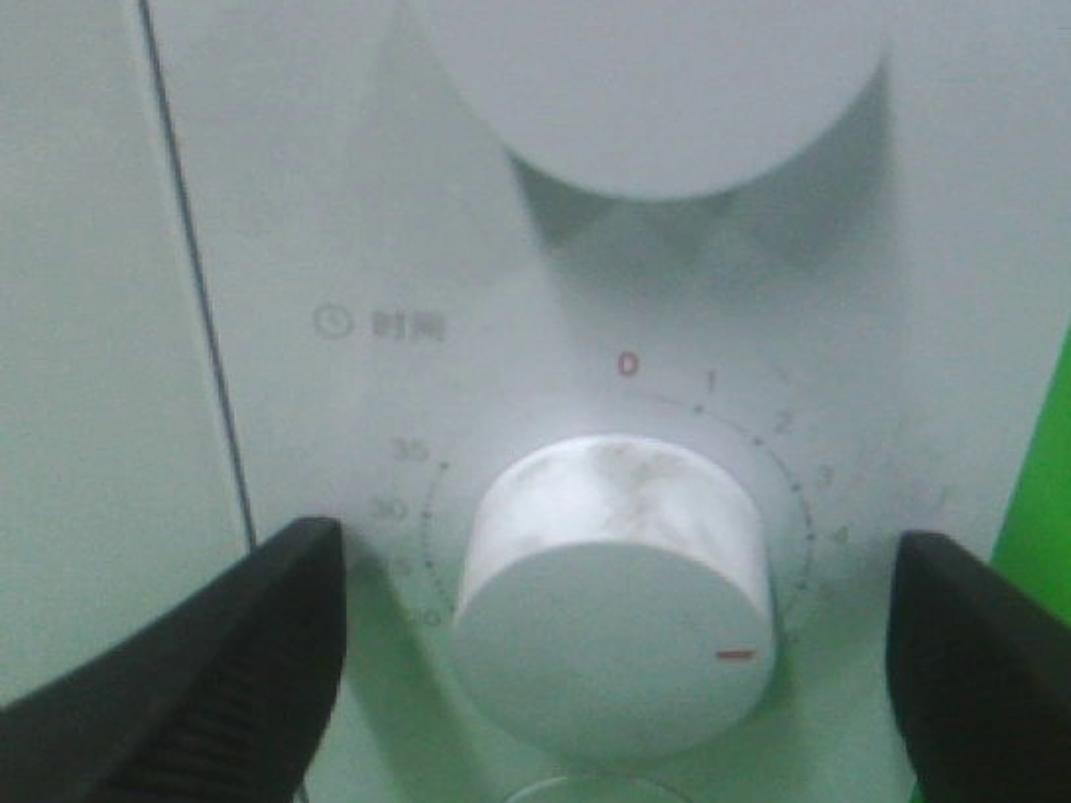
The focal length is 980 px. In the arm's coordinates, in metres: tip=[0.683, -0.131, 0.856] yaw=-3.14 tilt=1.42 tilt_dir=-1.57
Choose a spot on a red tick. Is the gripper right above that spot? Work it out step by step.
Red tick: pixel (739, 654)
Spot straight below the gripper: (632, 590)
Error right in the image ≈ 0.012 m
Error up in the image ≈ -0.010 m
Image right, in the arm's axes = (cos(yaw), sin(yaw)) = (cos(-3.14), sin(-3.14)) = (-1.000, -0.002)
Image up, in the arm's axes = (-sin(yaw), cos(yaw)) = (0.002, -1.000)
Move = error right × image right + error up × image up = 0.012 × (-1.000, -0.002) + (-0.010) × (0.002, -1.000) = (-0.012, 0.010) m
New position = tip + move = (0.683, -0.131) + (-0.012, 0.010) = (0.671, -0.121) m
Distance to move = √((-0.012)² + 0.010²) = 0.016 m
Lined up (within 0.02 m)? 0.016 < 0.02, so yes
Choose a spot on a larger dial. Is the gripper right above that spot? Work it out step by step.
Larger dial: pixel (650, 38)
Spot straight below the gripper: (632, 590)
Error right in the image ≈ -0.003 m
Error up in the image ≈ -0.011 m (measured parallel to the ground, though from here the point appears above the landing spot)
Image right, in the arm's axes = (cos(yaw), sin(yaw)) = (cos(-3.14), sin(-3.14)) = (-1.000, -0.002)
Image up, in the arm's axes = (-sin(yaw), cos(yaw)) = (0.002, -1.000)
Move = error right × image right + error up × image up = -0.003 × (-1.000, -0.002) + (-0.011) × (0.002, -1.000) = (0.003, 0.011) m
New position = tip + move = (0.683, -0.131) + (0.003, 0.011) = (0.686, -0.120) m
Distance to move = √(0.003² + 0.011²) = 0.011 m
Lined up (within 0.02 m)? 0.011 < 0.02, so yes
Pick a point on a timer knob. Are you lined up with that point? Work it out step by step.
Timer knob: pixel (615, 589)
Spot straight below the gripper: (632, 590)
Error right in the image ≈ -0.002 m
Error up in the image ≈ -0.010 m
Image right, in the arm's axes = (cos(yaw), sin(yaw)) = (cos(-3.14), sin(-3.14)) = (-1.000, -0.002)
Image up, in the arm's axes = (-sin(yaw), cos(yaw)) = (0.002, -1.000)
Move = error right × image right + error up × image up = -0.002 × (-1.000, -0.002) + (-0.010) × (0.002, -1.000) = (0.002, 0.010) m
New position = tip + move = (0.683, -0.131) + (0.002, 0.010) = (0.685, -0.121) m
Distance to move = √(0.002² + 0.010²) = 0.010 m
Lined up (within 0.02 m)? 0.010 < 0.02, so yes
